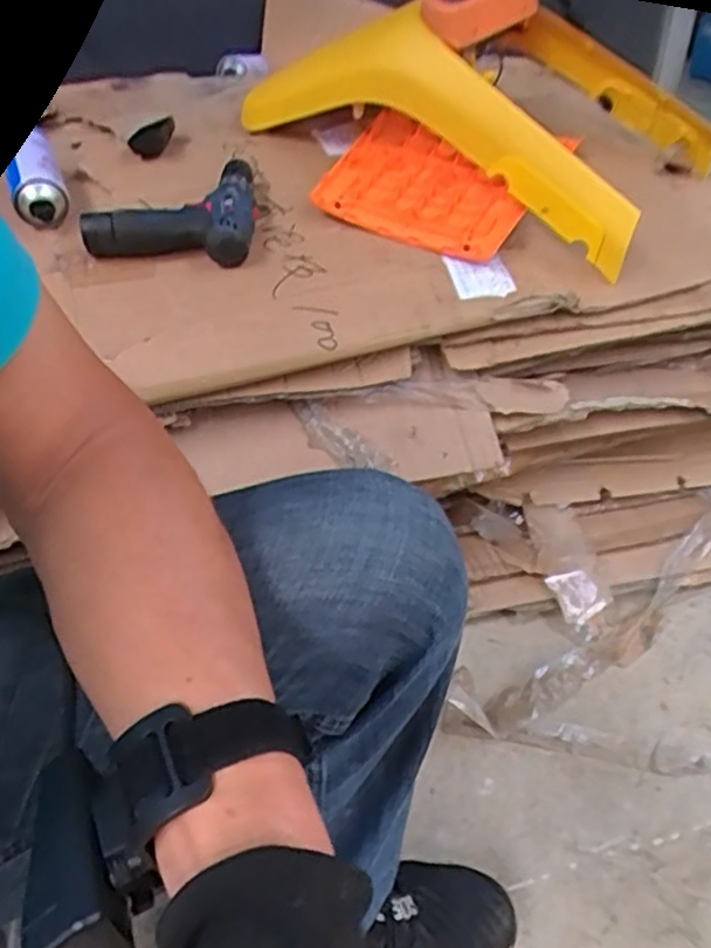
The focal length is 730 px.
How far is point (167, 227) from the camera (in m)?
0.848
